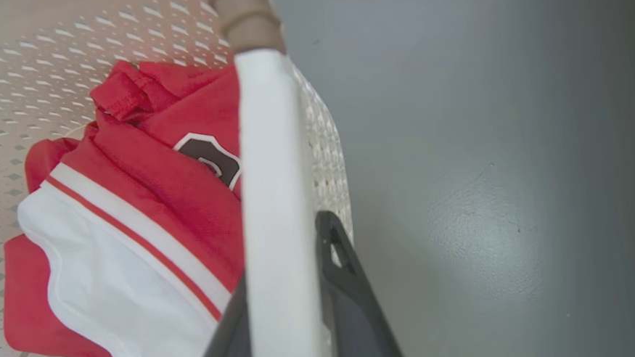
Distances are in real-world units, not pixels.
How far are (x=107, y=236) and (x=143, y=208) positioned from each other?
22 millimetres

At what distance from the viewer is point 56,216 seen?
164 millimetres

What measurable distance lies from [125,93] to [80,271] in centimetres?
9.2

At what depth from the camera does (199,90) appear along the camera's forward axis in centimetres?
16.7

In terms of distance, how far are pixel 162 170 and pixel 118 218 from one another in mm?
30

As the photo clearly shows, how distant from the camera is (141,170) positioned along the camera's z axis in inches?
6.48

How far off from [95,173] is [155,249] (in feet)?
0.16

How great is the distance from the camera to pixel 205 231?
0.16 metres

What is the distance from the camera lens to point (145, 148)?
0.17 meters

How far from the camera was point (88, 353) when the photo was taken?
0.651ft

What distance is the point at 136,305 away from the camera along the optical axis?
15.6 cm

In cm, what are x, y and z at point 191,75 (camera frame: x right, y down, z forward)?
(-6.2, -5.1, 17.1)

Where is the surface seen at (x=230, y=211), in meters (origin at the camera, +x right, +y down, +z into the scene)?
(-0.041, 0.016, 0.163)

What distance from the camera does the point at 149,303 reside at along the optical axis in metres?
0.15

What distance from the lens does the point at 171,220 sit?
158mm

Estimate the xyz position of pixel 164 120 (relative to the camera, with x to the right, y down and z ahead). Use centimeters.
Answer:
(-7.4, -2.8, 16.6)
